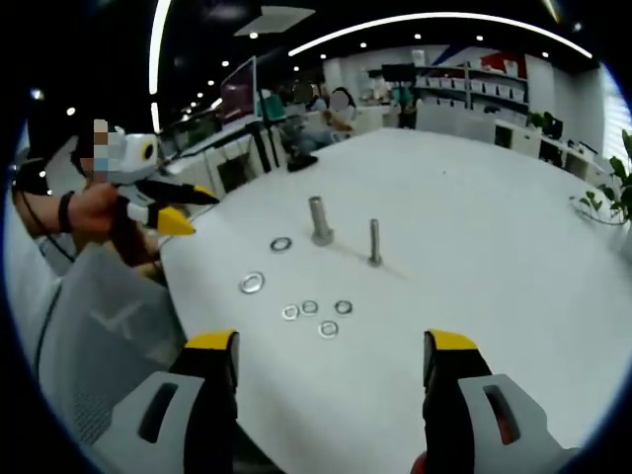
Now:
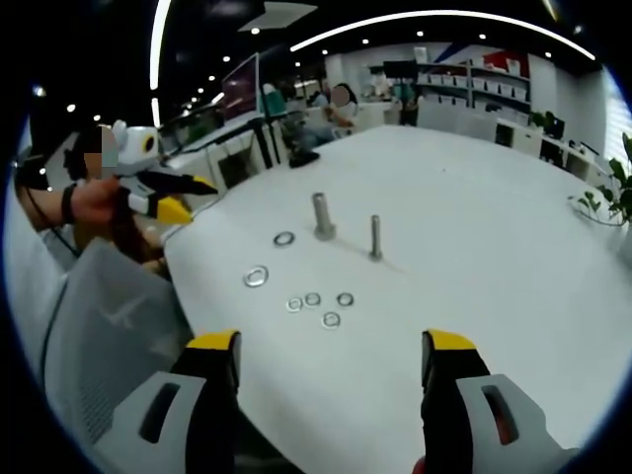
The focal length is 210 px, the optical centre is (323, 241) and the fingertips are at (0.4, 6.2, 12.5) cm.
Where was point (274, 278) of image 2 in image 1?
[270, 285]
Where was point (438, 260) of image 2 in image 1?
[438, 264]
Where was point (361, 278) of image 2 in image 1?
[360, 284]
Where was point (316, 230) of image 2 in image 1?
[313, 235]
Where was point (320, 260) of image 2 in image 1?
[318, 265]
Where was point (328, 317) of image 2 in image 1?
[325, 325]
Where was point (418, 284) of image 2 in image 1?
[417, 290]
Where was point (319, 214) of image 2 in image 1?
[316, 219]
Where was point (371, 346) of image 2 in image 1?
[369, 354]
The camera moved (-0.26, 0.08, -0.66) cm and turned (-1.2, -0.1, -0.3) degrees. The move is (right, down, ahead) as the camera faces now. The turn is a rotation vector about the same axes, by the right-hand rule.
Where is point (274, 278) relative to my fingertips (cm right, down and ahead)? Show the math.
Match in image 1: (270, 285)
Lens distortion: small
Corrected for the turn = (270, 285) rotated by (1.2, 0.1, 0.3) degrees = (270, 280)
Parallax in x = 270 - 274 = -4 px, too small to triangulate
Depth ≈ 26.5 cm
Right of the camera ≈ -6.4 cm
Down from the camera ≈ 4.8 cm
Offset = (right, down, depth) - fingertips = (-6.4, 4.8, 26.5) - (0.4, 6.2, 12.5) = (-6.8, -1.4, 14.0) cm
Between the fingers? no
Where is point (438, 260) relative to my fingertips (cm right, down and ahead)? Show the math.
Match in image 1: (438, 264)
Lens distortion: too large to triangulate
Depth ≈ 23.7 cm
Right of the camera ≈ 14.6 cm
Down from the camera ≈ 2.3 cm
Offset = (right, down, depth) - fingertips = (14.6, 2.3, 23.7) - (0.4, 6.2, 12.5) = (14.2, -3.9, 11.2) cm
Between the fingers? no
